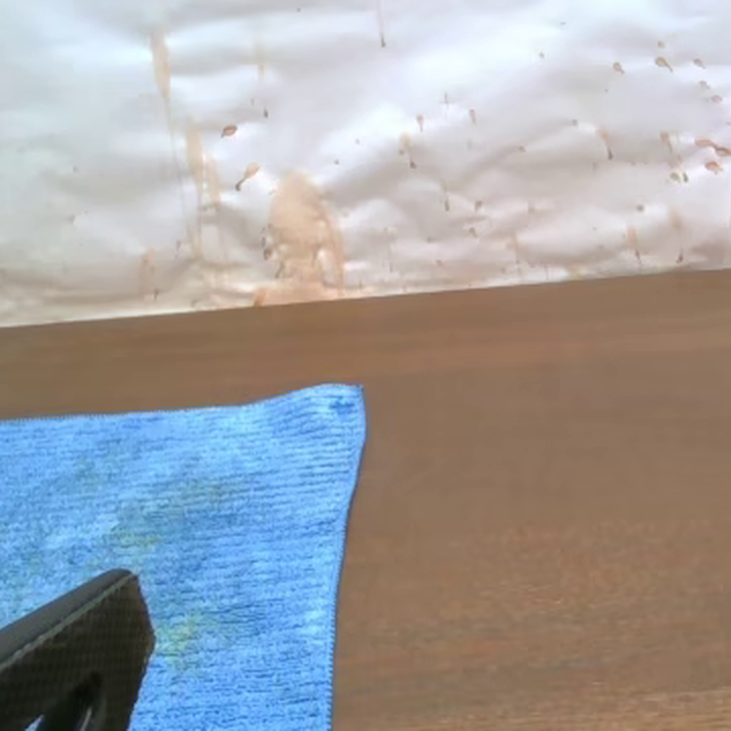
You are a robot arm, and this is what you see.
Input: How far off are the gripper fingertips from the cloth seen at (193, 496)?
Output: 12.6in
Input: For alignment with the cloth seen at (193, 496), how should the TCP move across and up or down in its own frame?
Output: left by 6.4in; down by 6.3in
